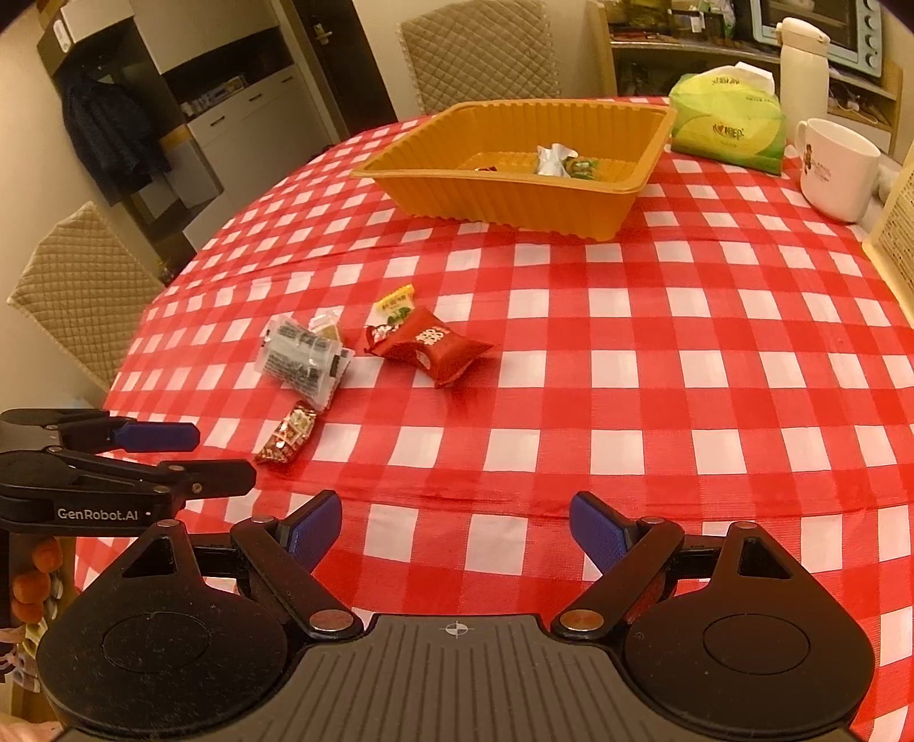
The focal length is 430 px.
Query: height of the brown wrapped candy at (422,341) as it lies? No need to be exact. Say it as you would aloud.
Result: one inch
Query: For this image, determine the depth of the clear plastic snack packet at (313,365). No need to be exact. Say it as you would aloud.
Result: eleven inches
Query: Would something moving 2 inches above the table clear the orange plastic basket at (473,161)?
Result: no
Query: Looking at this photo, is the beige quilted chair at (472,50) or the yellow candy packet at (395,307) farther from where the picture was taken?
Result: the beige quilted chair
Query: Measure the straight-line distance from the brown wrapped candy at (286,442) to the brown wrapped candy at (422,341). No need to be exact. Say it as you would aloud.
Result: four inches
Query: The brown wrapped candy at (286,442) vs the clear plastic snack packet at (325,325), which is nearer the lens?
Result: the brown wrapped candy
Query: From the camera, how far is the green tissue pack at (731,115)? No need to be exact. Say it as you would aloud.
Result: twelve inches
